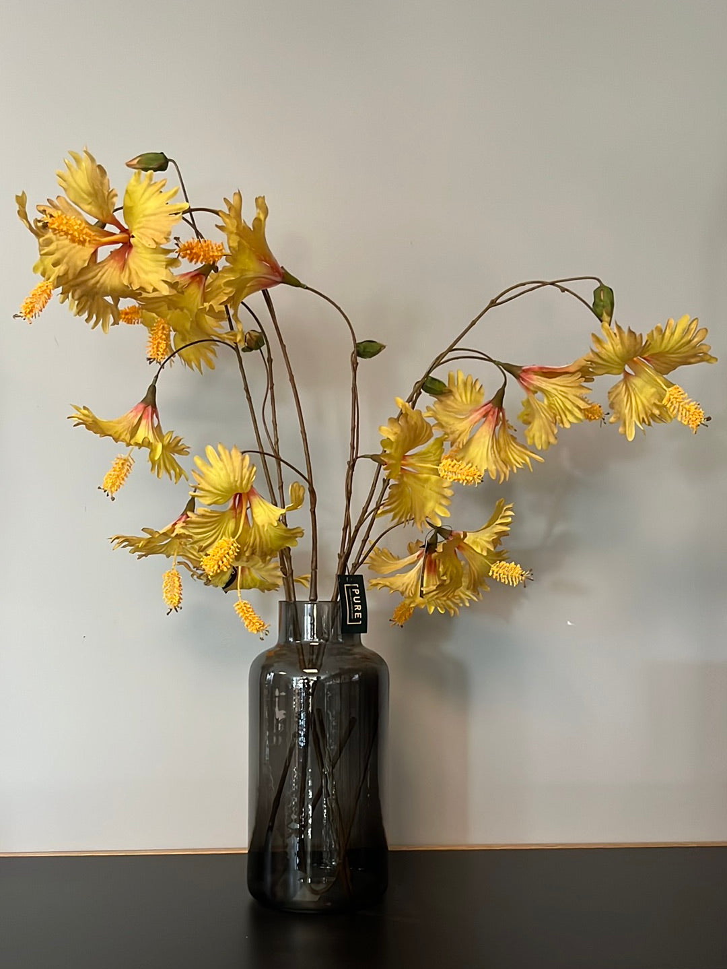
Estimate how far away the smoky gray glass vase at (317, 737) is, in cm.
91.3
